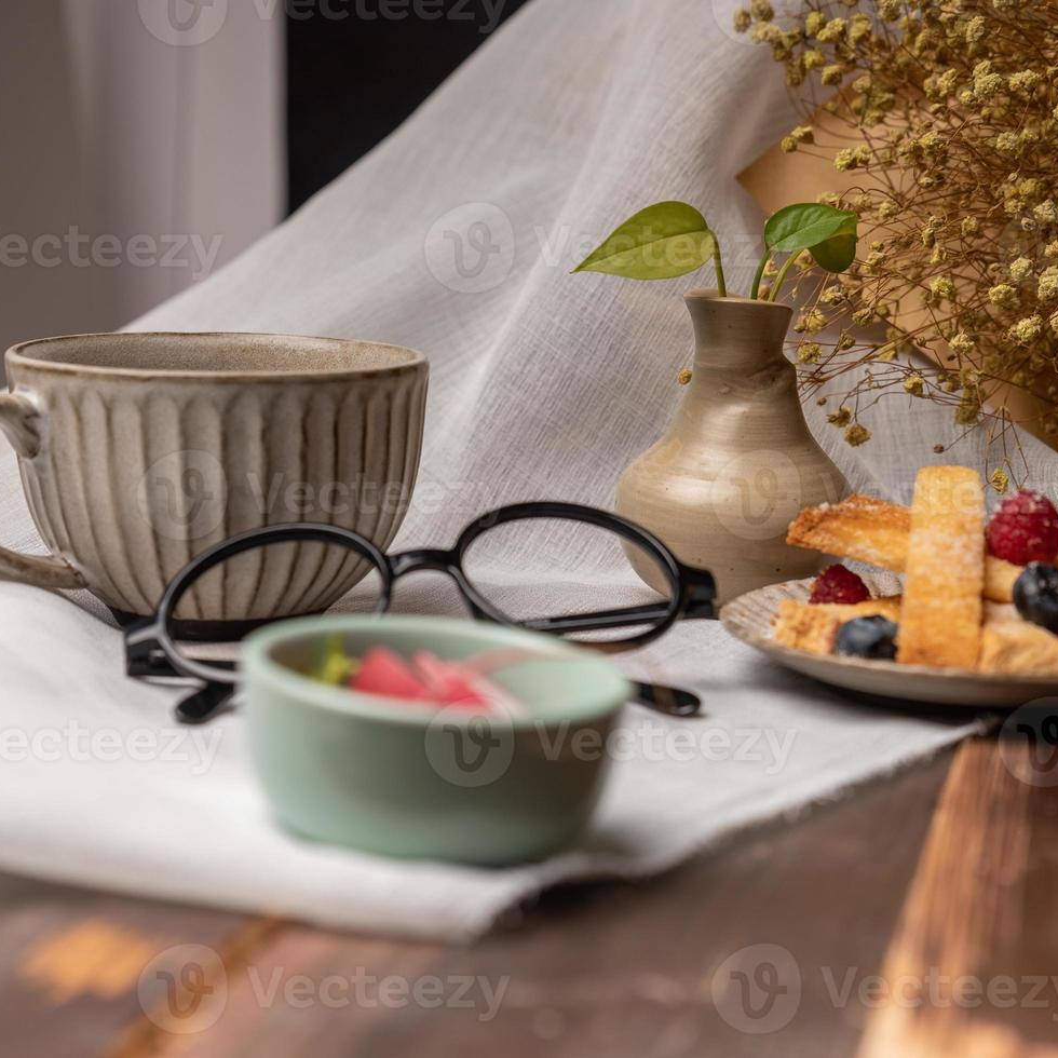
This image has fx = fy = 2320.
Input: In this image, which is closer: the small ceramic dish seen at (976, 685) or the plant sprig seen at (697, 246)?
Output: small ceramic dish
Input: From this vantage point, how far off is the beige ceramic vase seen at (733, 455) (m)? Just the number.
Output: 0.657
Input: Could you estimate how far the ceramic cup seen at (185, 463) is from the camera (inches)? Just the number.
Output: 23.3
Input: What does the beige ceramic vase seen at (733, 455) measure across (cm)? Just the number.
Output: 5.5
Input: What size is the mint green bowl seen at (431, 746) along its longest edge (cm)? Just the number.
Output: 7.3
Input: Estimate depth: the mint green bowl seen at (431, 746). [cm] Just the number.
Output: 45.8
